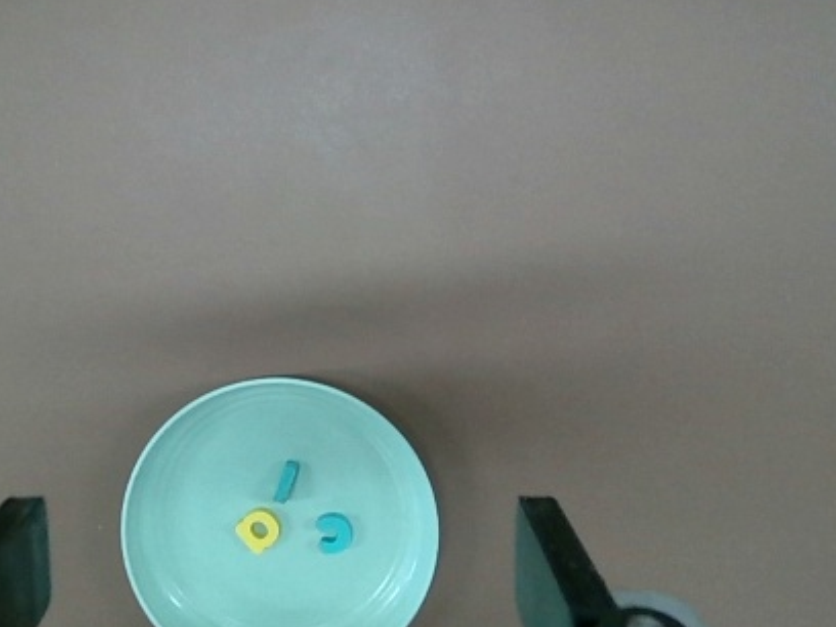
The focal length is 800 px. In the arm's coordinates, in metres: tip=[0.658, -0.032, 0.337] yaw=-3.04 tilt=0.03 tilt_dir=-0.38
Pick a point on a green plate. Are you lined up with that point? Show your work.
Green plate: at (166, 535)
Spot straight below the gripper: (335, 271)
Gap right in the image ≈ -0.113 m
Gap up in the image ≈ -0.168 m
Image right, in the arm's axes = (cos(yaw), sin(yaw)) = (cos(-3.04), sin(-3.04)) = (-0.995, -0.101)
Image up, in the arm's axes = (-sin(yaw), cos(yaw)) = (0.101, -0.995)
Move = gap right × image right + gap up × image up = -0.113 × (-0.995, -0.101) + (-0.168) × (0.101, -0.995) = (0.095, 0.179) m
Target = tip + move = (0.658, -0.032) + (0.095, 0.179) = (0.753, 0.147) m
Distance to move = √(0.095² + 0.179²) = 0.203 m
Lined up (within 0.02 m)? 0.203 ≥ 0.02, so no
